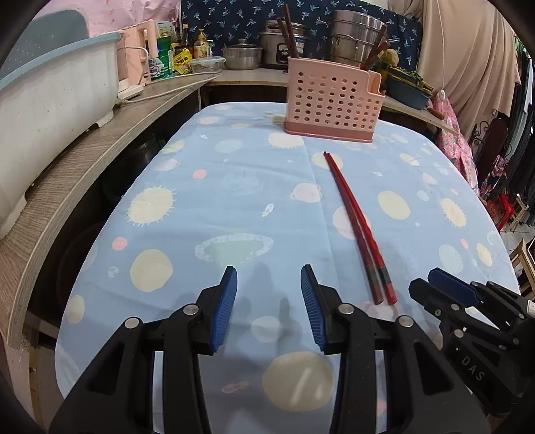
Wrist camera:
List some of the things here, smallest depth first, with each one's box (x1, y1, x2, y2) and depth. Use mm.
1. red chopstick: [324, 153, 384, 305], 166 mm
2. pink plastic basket: [284, 58, 384, 143], 308 mm
3. clear plastic container: [190, 56, 225, 73], 640 mm
4. stainless steel pot: [223, 39, 262, 70], 682 mm
5. yellow seasoning packet: [173, 49, 192, 74], 709 mm
6. silver rice cooker: [260, 20, 310, 69], 714 mm

